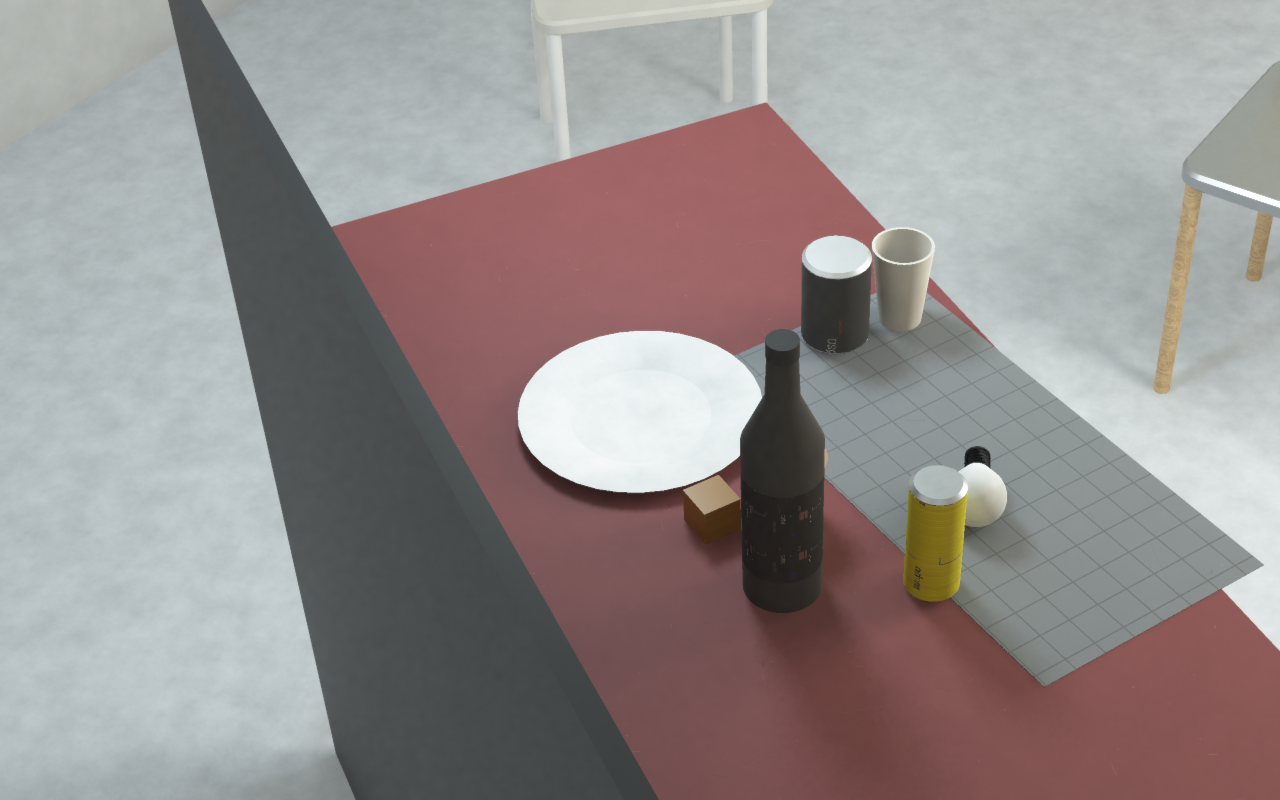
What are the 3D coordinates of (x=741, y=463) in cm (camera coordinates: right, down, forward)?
(9.1, 5.7, 183.1)

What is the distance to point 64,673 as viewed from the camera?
10.293 feet

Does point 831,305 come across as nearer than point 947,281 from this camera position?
Yes

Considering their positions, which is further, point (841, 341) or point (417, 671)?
point (841, 341)

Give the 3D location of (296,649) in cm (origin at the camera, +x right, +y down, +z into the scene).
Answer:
(-53.3, 38.7, 315.3)

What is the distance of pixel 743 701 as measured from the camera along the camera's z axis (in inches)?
72.25

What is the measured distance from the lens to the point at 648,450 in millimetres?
2088

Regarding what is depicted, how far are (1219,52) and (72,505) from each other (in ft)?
8.343

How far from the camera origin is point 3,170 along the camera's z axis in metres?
4.202

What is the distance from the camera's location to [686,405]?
213.8cm

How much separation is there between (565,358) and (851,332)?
0.308 m

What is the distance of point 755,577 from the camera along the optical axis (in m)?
1.899

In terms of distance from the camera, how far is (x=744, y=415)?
2.110 m

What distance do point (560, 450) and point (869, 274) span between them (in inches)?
14.89

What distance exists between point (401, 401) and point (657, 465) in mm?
516

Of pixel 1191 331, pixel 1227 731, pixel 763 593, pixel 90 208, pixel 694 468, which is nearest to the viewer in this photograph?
pixel 1227 731

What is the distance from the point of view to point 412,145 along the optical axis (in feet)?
13.790

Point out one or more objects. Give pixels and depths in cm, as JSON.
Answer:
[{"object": "can", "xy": [935, 533], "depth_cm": 185.1}, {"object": "bulb", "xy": [982, 489], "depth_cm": 194.9}]
